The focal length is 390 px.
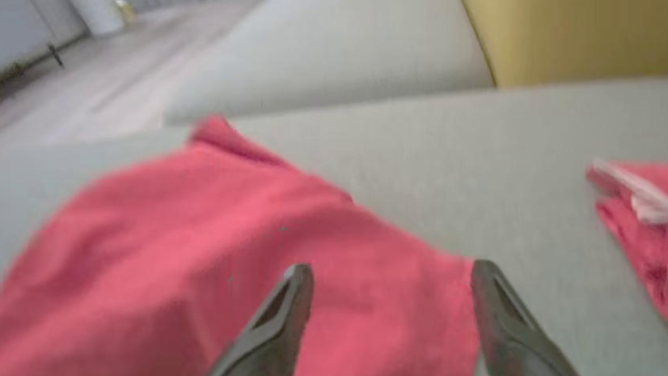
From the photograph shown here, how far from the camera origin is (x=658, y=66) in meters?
0.475

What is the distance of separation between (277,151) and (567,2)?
1.284 ft

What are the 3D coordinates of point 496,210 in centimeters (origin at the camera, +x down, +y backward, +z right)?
(1.5, -25.5, 11.0)

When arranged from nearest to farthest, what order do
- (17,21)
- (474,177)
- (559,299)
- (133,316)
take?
(133,316), (559,299), (474,177), (17,21)

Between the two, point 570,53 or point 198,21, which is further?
point 198,21

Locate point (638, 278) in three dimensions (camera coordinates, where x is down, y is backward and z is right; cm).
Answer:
(4.8, -19.0, 16.7)

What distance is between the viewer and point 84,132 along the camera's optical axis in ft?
5.649

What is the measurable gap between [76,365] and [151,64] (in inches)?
97.02

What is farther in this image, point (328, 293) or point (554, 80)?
point (554, 80)

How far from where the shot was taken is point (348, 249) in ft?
0.651

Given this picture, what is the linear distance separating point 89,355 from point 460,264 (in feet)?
0.590

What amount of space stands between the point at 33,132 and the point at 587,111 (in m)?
2.147

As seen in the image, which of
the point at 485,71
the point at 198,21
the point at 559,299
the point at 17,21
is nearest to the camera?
the point at 559,299

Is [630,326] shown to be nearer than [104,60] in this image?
Yes

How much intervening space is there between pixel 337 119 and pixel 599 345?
321 mm

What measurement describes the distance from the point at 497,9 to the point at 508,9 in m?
0.065

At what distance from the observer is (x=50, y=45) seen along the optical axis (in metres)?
2.726

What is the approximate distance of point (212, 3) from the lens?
11.939 feet

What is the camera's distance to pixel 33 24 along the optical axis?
2584mm

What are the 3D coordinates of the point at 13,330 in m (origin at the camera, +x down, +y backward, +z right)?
(0.066, -0.188, -0.147)

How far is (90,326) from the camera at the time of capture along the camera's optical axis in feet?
0.556

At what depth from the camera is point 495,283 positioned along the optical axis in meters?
0.091

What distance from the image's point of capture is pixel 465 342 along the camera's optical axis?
17.7cm
